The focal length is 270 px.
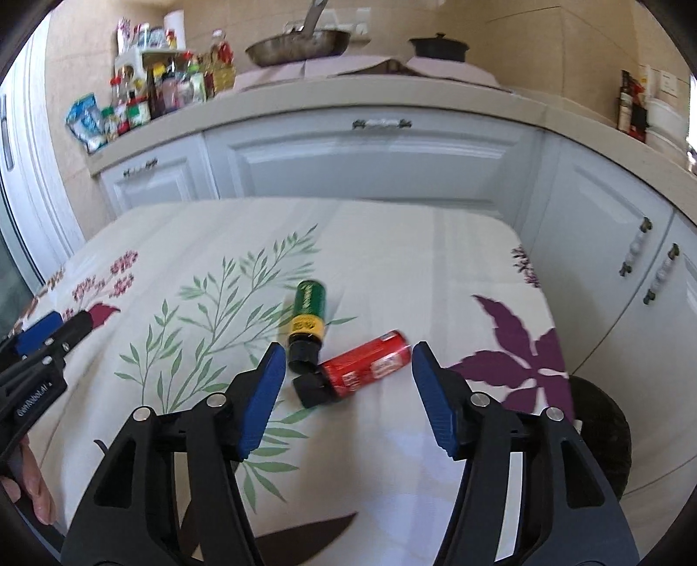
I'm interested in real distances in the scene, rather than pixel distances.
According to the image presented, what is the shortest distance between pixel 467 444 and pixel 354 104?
0.547 meters

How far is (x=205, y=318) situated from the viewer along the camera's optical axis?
0.200 metres

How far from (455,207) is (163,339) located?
0.638m

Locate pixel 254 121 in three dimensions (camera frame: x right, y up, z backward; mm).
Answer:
(-197, 329, -458)

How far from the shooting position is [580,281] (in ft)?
1.383

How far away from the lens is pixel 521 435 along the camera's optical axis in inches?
2.39

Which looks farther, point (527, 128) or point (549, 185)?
point (549, 185)

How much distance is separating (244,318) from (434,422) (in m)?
0.165

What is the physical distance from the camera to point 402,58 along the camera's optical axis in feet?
2.432

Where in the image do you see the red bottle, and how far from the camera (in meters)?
[366,368], 0.143 meters

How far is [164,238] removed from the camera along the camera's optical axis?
318 millimetres

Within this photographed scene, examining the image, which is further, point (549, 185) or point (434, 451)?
point (549, 185)

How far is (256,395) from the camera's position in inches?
3.25

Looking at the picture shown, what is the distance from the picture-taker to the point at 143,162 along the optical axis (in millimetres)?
467

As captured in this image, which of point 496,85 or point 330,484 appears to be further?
point 496,85

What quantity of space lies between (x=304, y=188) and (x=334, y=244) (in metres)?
0.350

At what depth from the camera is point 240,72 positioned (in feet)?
2.091

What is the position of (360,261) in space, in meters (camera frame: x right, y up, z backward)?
(0.010, 0.018, -0.250)
